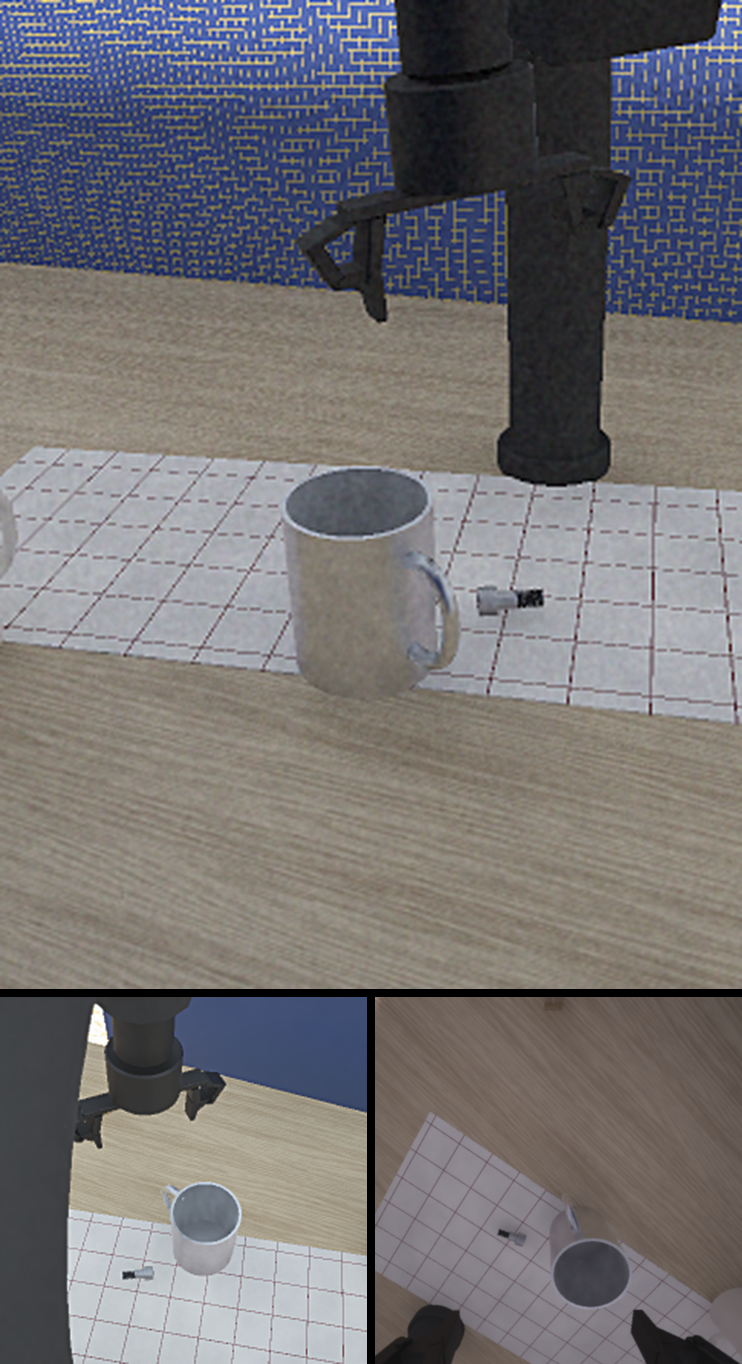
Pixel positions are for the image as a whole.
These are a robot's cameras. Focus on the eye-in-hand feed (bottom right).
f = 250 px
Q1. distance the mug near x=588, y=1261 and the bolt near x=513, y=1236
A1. Just about 11.5 cm.

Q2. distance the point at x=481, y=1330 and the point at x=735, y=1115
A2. Just about 48.8 cm.

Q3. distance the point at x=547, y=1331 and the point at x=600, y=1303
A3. Just about 18.2 cm.

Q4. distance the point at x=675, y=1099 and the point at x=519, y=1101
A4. Just about 19.8 cm.

